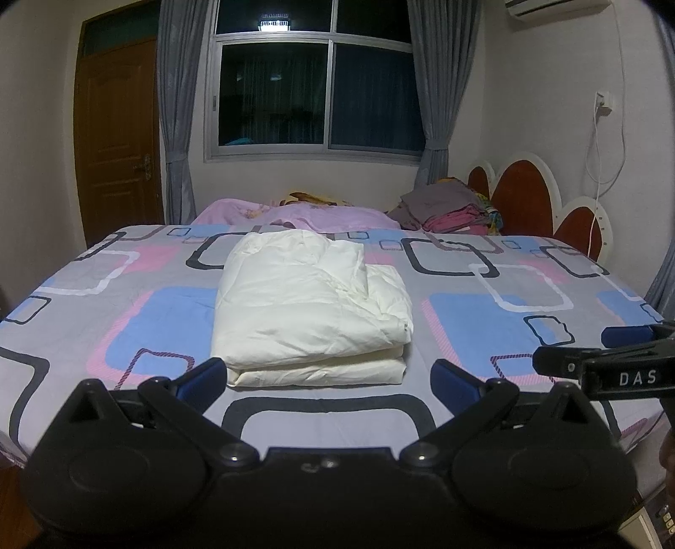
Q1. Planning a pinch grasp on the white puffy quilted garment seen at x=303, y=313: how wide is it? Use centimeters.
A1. Approximately 28.7 centimeters.

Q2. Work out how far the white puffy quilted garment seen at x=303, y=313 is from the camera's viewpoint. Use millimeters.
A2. Approximately 381 millimeters.

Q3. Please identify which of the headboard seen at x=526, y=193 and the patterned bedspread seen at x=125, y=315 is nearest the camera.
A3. That would be the patterned bedspread.

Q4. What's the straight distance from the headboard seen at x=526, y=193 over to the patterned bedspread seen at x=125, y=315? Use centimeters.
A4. approx 198.7 centimeters

